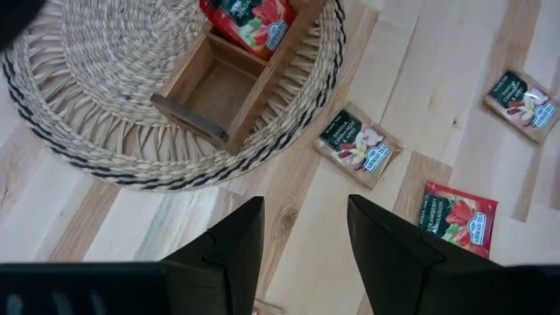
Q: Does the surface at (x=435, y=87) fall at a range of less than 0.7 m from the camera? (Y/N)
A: Y
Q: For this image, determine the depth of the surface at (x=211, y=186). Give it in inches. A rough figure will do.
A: 11 in
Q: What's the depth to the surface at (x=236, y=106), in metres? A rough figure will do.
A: 0.29 m
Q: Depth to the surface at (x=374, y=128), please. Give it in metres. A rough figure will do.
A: 0.30 m
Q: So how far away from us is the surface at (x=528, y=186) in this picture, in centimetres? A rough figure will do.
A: 30 cm
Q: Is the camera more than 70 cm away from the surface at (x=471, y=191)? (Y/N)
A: N
